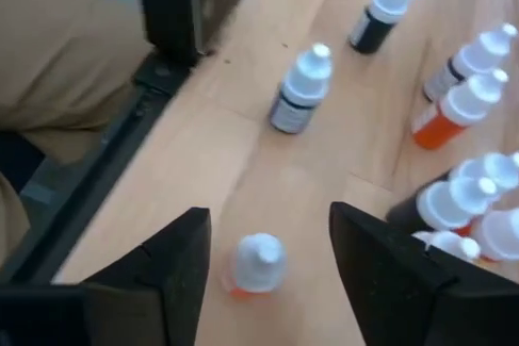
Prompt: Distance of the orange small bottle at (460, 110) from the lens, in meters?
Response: Roughly 0.148 m.

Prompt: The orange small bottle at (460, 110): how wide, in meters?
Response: That'd be about 0.017 m.

